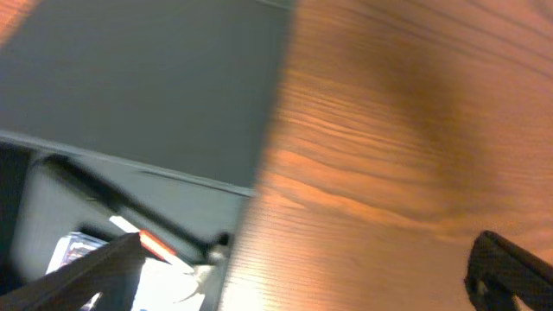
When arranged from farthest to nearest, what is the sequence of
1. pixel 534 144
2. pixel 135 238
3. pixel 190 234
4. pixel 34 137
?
pixel 534 144 > pixel 190 234 > pixel 34 137 > pixel 135 238

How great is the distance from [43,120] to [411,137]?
307mm

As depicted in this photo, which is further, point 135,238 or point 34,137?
point 34,137

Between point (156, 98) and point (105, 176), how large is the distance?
0.110 metres

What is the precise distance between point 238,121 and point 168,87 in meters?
0.057

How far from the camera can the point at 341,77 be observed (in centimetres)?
27.4

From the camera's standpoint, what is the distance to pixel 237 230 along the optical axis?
0.272 metres

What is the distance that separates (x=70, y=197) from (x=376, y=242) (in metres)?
0.298

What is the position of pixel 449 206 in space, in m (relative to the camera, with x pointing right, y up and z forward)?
(0.184, -0.054, 0.291)

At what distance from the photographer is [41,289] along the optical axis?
0.193 ft

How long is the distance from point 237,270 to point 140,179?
12.8cm

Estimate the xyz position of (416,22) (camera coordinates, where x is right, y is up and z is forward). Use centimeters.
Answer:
(14.2, 13.1, 27.7)

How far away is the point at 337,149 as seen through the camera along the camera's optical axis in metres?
0.277

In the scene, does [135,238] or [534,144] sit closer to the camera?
[135,238]

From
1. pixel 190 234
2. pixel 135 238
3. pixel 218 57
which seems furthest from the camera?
pixel 190 234

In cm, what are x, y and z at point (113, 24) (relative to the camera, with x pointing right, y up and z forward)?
(-12.7, 10.3, 22.0)

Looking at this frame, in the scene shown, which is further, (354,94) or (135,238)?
(354,94)

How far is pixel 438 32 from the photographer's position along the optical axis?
280 mm

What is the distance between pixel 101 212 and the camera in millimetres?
259

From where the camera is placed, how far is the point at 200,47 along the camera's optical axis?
22.8 cm

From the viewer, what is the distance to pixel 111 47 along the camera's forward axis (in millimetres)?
211

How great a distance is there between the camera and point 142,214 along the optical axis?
26.3 centimetres

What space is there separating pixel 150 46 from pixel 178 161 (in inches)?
3.95
